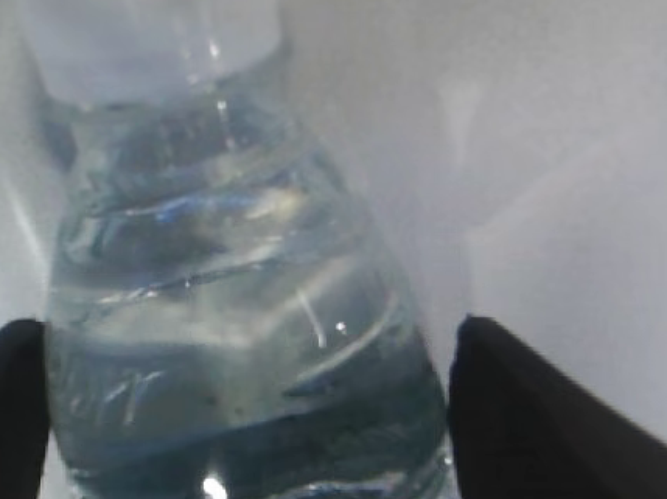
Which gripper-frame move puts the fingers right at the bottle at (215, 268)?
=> Left by 0.6cm; up by 1.1cm; forward by 1.4cm
